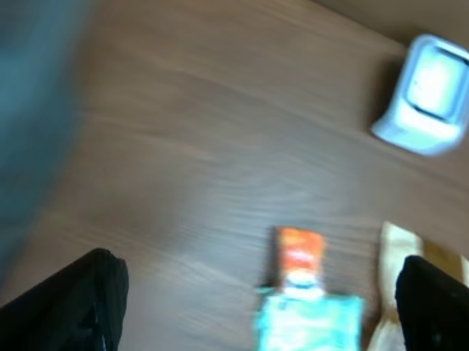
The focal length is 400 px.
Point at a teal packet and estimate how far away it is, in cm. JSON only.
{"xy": [299, 324], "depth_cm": 43.8}
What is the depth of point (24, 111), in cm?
41.2
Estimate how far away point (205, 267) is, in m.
0.452
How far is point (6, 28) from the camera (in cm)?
43.6
